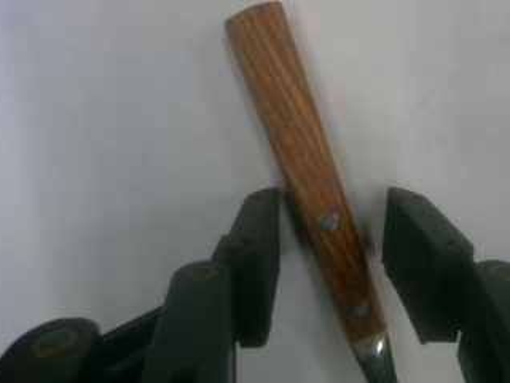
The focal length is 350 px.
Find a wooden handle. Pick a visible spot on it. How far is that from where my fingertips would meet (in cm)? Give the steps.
Where the fingertips would meet: at (328, 211), depth ≈ 11.2 cm
Wooden handle: at (257, 27), depth ≈ 8.9 cm
Ahead = object depth - fingertip depth = 8.9 - 11.2 = -2.3 cm
Right of the fingertips ≈ -2.0 cm
Down from the fingertips ≈ -4.9 cm
Straight-line distance = sqrt(ahead^2 + right^2 + down^2) = sqrt((-2.3)^2 + (-2.0)^2 + (-4.9)^2) = 5.8 cm
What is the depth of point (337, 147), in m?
0.107
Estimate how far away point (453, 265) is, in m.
0.066
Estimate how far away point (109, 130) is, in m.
0.105
